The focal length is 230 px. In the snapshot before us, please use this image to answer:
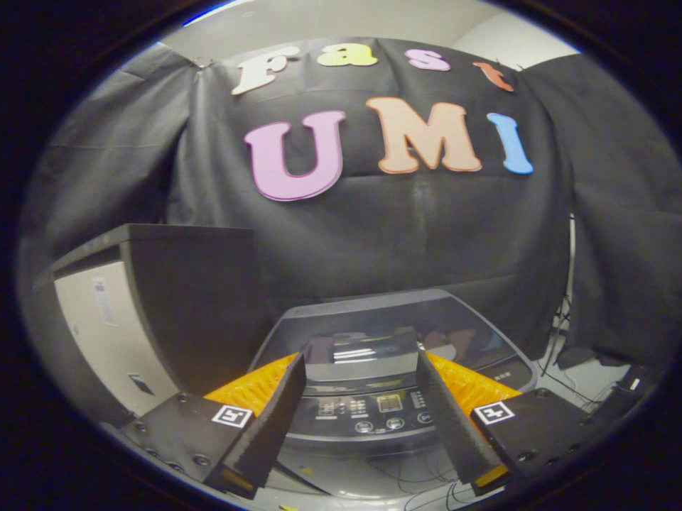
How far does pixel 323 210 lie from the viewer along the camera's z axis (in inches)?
20.85

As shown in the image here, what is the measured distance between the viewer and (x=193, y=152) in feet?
1.676

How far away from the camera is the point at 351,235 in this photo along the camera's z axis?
535 millimetres

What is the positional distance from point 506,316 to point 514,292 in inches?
3.59

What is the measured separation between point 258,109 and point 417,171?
0.491 metres

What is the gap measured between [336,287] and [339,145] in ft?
1.293

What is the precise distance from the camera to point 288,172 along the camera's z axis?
0.523 m

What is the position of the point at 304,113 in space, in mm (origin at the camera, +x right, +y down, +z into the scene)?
(-108, -429, 499)

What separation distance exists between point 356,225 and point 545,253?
60.2cm

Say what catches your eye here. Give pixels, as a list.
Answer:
- washing machine [375, 411]

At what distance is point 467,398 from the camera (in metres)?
0.073

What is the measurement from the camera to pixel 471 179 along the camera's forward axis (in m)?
0.508

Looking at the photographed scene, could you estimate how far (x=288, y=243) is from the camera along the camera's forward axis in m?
0.543

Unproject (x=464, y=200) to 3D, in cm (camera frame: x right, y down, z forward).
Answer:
(30.9, -16.5, 51.5)

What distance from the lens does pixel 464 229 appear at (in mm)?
525
